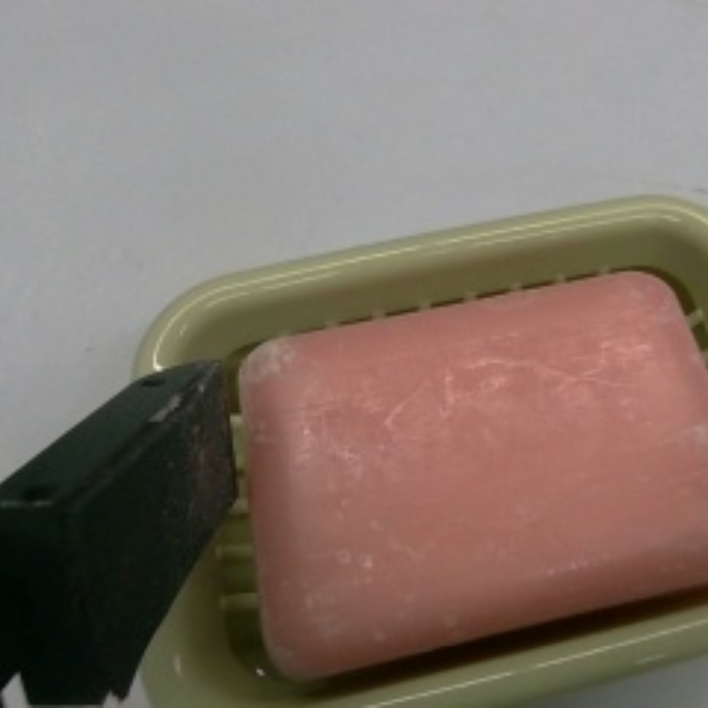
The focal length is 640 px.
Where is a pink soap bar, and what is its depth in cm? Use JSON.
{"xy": [500, 488], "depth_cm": 9.4}
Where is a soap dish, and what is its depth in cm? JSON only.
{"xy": [653, 234], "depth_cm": 13.0}
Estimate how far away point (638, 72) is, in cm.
18.9
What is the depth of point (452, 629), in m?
0.09
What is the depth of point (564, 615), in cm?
9.5
